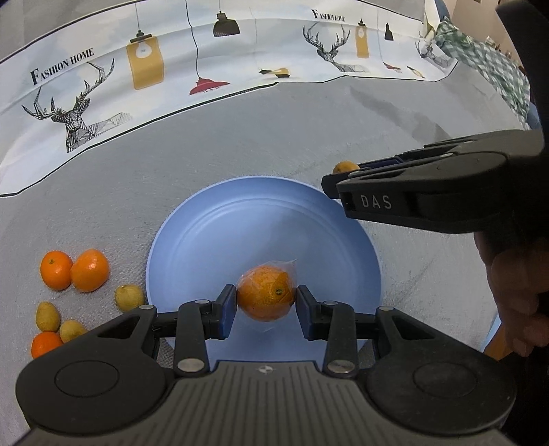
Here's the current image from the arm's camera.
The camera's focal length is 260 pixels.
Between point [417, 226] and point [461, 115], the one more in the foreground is point [417, 226].
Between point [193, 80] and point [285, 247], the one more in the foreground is point [285, 247].
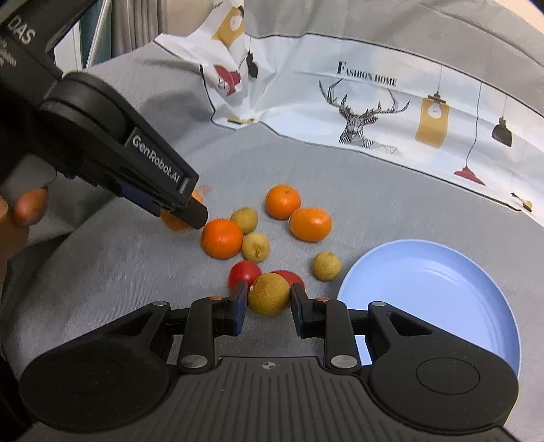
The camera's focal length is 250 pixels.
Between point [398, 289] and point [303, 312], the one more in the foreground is point [303, 312].
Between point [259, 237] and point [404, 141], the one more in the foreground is point [259, 237].
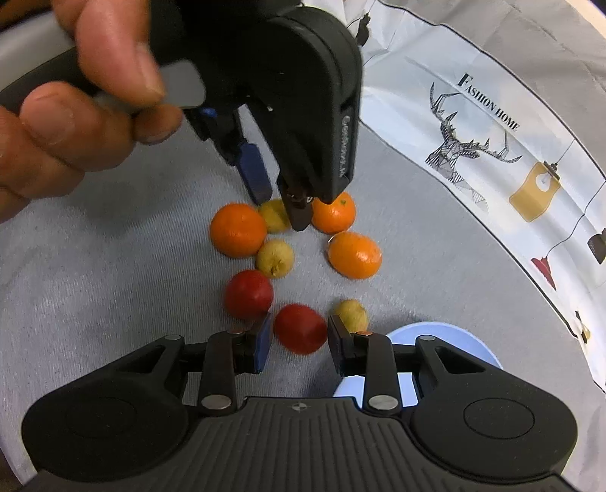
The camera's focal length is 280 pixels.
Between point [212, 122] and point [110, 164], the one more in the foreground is point [110, 164].
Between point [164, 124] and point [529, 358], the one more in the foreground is point [164, 124].
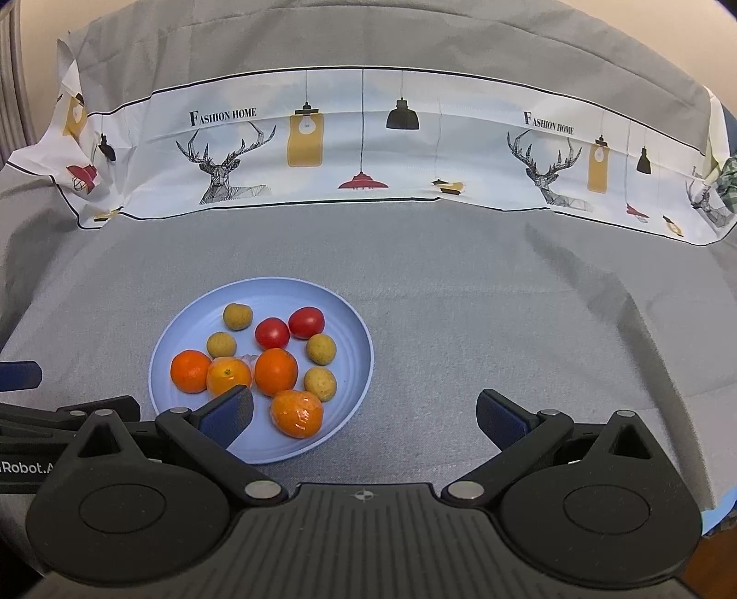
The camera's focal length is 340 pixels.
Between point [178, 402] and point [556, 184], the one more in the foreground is point [178, 402].
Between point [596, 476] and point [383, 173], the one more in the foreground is point [596, 476].
